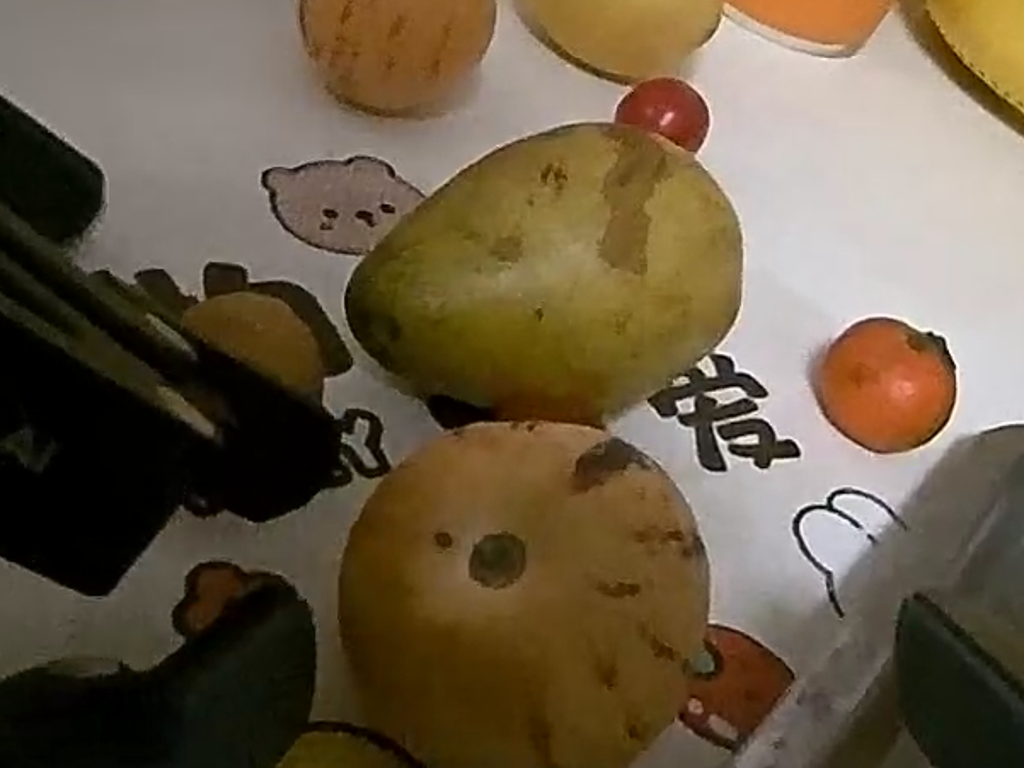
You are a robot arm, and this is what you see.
[request] Is the small orange fruit seen at x=881, y=380 neither left of the centre nor in the exact middle of the photo?
[reply] Yes
[request] If the small orange fruit seen at x=881, y=380 must end up exactly halfway across the photo, which way does it travel, right or left?
[reply] Left
